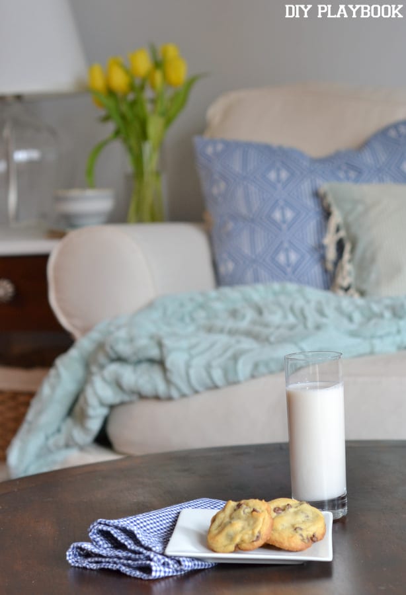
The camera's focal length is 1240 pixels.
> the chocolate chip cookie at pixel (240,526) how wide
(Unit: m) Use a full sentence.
The chocolate chip cookie at pixel (240,526) has a width of 0.064 m.
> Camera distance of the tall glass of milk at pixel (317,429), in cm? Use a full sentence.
From where the picture was taken, the tall glass of milk at pixel (317,429) is about 125.1 cm away.
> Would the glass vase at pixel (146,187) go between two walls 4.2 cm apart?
No.
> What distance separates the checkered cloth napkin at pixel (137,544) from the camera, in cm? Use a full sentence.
The checkered cloth napkin at pixel (137,544) sits 118.1 cm from the camera.
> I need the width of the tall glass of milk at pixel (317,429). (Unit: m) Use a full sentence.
Width-wise, the tall glass of milk at pixel (317,429) comes in at 0.055 m.
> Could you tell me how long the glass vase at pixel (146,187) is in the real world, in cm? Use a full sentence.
At its longest, the glass vase at pixel (146,187) measures roughly 20.9 cm.
